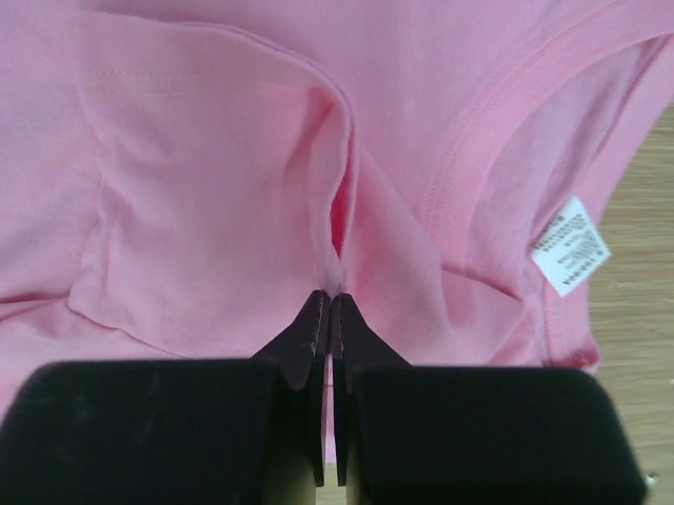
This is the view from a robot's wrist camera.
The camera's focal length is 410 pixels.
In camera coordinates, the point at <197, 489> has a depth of 29 millimeters.
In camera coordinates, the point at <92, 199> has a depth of 149 millimeters.
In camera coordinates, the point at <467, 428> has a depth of 31 millimeters.
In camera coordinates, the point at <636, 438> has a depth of 268 millimeters.
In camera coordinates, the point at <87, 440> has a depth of 31 millimeters.
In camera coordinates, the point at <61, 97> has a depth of 136 millimeters.
